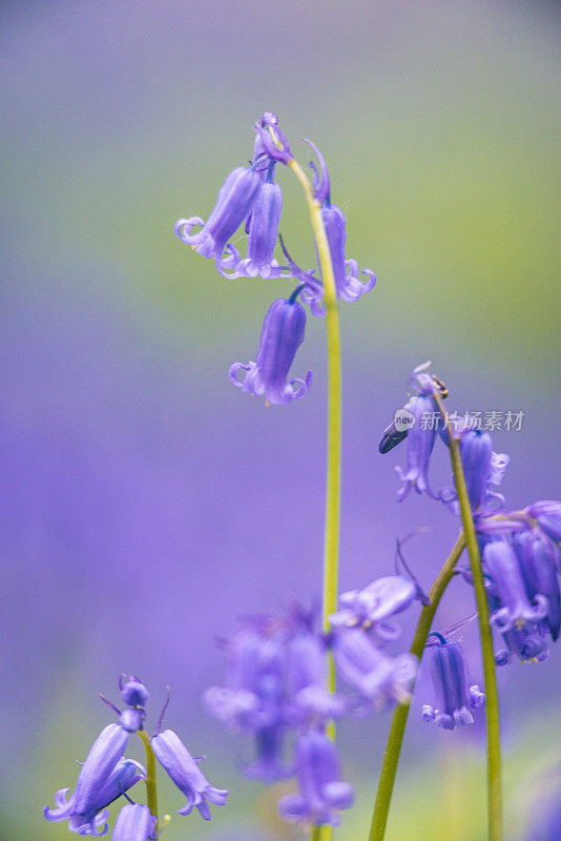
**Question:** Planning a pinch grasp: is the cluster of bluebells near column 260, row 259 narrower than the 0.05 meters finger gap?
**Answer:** Yes

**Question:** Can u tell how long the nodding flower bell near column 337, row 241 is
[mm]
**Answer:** 27 millimeters

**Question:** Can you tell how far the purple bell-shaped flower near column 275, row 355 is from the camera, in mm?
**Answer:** 212 millimeters

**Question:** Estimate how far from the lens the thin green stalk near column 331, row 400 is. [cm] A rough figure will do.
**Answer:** 19 centimeters

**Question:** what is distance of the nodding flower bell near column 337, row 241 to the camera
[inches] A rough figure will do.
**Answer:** 8 inches

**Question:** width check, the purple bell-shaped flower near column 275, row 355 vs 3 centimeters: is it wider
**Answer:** No

